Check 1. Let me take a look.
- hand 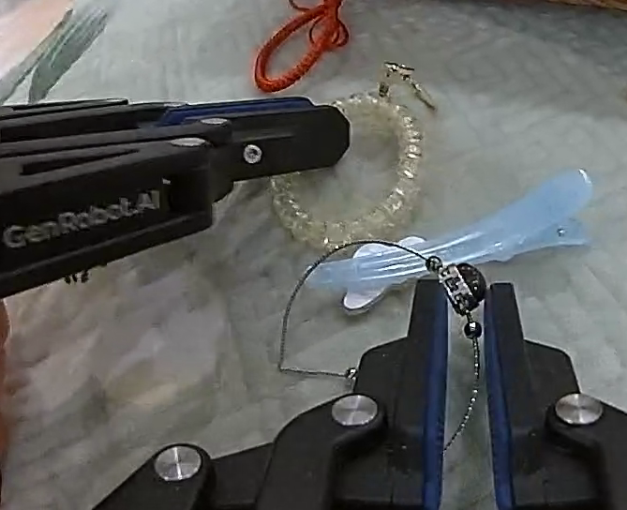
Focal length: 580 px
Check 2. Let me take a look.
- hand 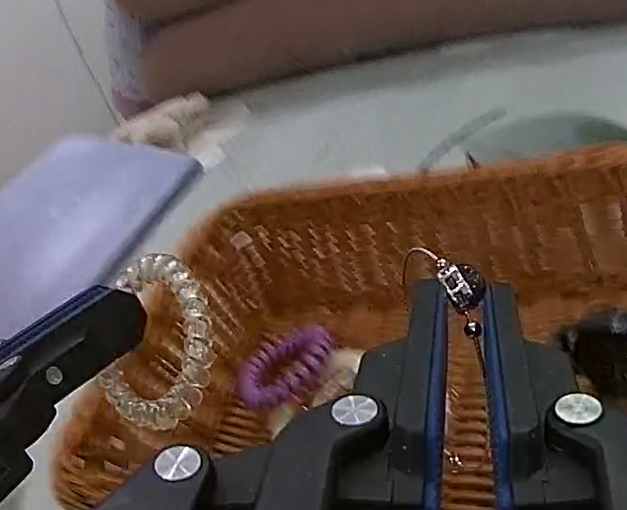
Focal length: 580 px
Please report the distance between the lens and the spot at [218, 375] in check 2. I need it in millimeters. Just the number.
286
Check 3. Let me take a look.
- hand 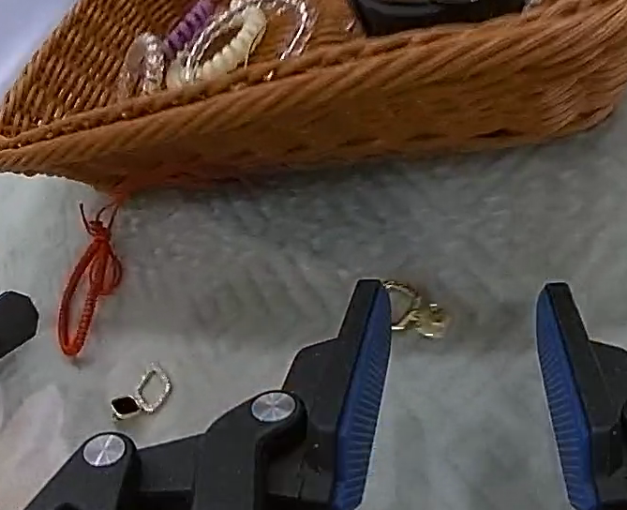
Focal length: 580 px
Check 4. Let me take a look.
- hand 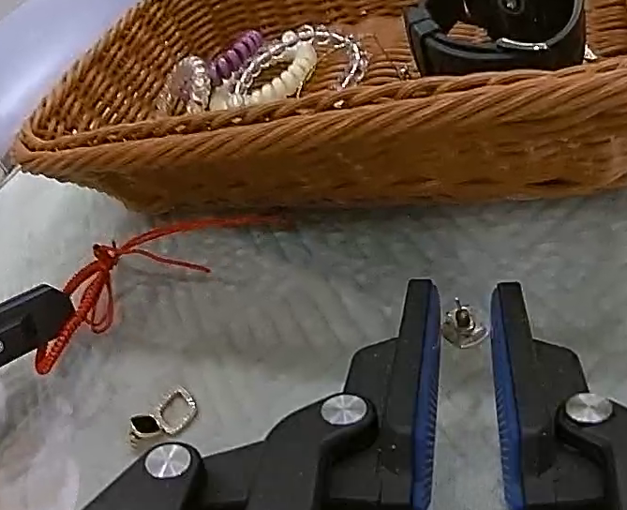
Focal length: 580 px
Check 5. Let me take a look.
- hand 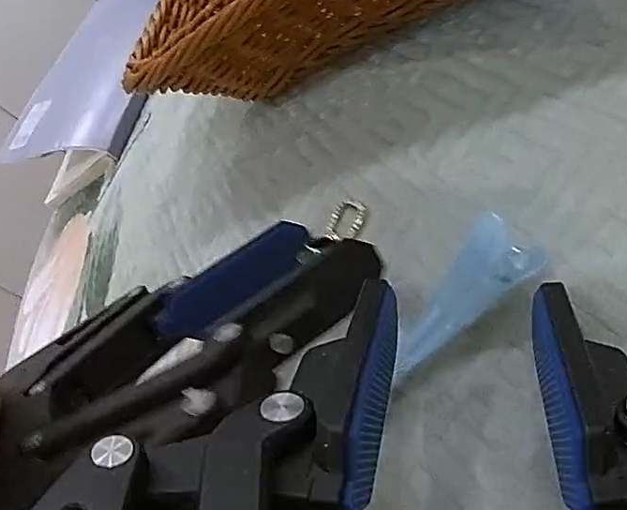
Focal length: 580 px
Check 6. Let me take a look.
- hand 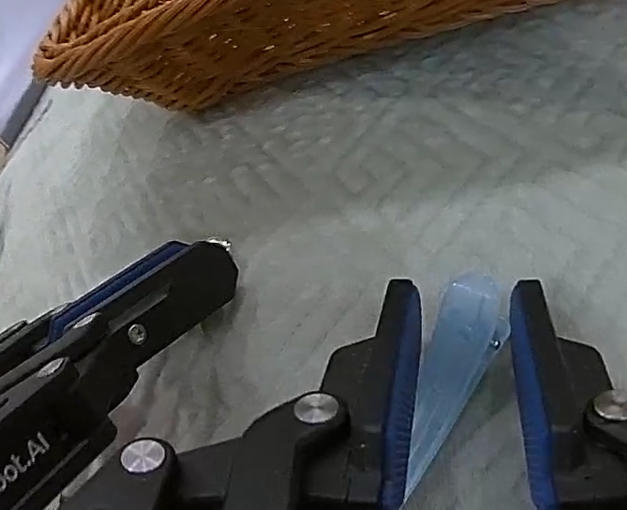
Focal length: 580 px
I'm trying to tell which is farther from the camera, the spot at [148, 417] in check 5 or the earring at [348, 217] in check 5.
earring at [348, 217] in check 5
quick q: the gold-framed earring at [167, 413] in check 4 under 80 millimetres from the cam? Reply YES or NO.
NO
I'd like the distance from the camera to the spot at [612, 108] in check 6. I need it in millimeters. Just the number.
133
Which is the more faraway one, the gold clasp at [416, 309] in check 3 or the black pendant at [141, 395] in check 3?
black pendant
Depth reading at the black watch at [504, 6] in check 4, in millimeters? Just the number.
193
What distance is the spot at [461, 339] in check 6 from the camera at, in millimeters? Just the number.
122
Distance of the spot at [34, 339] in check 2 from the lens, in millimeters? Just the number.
157
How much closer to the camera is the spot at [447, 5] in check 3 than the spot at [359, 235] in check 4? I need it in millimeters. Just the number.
53
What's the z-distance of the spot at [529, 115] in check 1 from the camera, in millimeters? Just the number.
174
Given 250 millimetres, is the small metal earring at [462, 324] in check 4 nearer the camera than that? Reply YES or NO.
YES
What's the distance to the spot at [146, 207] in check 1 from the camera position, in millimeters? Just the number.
107
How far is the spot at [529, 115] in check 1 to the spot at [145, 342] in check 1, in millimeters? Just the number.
141
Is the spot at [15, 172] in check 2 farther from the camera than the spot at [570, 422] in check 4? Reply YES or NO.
YES
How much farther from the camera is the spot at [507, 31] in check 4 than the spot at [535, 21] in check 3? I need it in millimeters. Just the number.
91
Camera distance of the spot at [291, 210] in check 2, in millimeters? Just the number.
300
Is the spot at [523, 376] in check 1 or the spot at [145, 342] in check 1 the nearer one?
spot at [523, 376] in check 1
